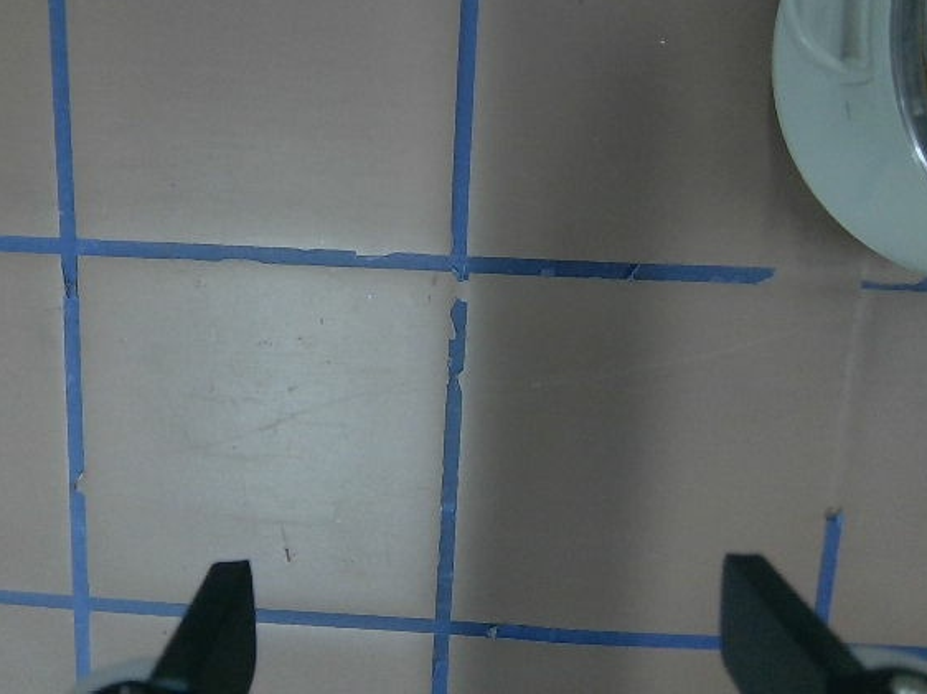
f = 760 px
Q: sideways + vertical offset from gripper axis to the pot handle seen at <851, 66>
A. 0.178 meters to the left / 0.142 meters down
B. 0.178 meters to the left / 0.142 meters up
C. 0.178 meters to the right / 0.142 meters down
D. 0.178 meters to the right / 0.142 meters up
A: D
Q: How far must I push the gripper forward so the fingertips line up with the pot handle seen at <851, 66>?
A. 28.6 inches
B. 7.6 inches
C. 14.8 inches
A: B
